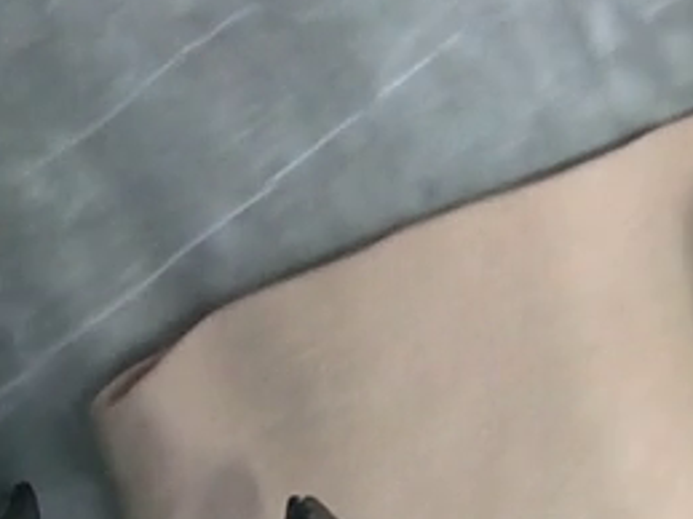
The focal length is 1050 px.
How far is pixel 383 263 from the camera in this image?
0.168 metres

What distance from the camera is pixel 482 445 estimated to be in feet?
0.628

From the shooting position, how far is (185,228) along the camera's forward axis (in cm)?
14.7

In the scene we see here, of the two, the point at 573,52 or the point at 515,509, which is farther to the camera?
the point at 515,509

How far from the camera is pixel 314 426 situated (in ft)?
0.555

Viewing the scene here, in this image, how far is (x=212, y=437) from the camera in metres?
0.159

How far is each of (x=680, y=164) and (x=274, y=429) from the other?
0.291 ft

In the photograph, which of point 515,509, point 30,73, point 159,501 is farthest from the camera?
point 515,509

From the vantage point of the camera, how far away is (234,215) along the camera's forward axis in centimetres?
15.1

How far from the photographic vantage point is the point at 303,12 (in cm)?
14.9

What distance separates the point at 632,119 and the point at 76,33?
0.100 metres

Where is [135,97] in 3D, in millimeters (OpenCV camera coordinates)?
(-28, -21, 139)

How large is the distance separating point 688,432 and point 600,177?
0.065 meters

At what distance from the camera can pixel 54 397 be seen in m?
0.142

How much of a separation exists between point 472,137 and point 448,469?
5.8 cm

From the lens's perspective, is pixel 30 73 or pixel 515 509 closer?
pixel 30 73

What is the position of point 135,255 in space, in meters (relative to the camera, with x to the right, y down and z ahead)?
(-0.029, -0.001, 0.144)

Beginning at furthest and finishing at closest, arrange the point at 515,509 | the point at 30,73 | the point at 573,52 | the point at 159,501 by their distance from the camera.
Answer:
1. the point at 515,509
2. the point at 573,52
3. the point at 159,501
4. the point at 30,73

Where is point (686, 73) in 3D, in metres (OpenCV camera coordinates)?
(0.057, -0.031, 0.193)

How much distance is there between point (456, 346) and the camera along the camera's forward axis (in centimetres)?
18.1

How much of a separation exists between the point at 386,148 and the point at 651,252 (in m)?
0.064

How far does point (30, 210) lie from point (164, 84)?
24mm

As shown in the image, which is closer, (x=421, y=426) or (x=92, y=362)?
(x=92, y=362)
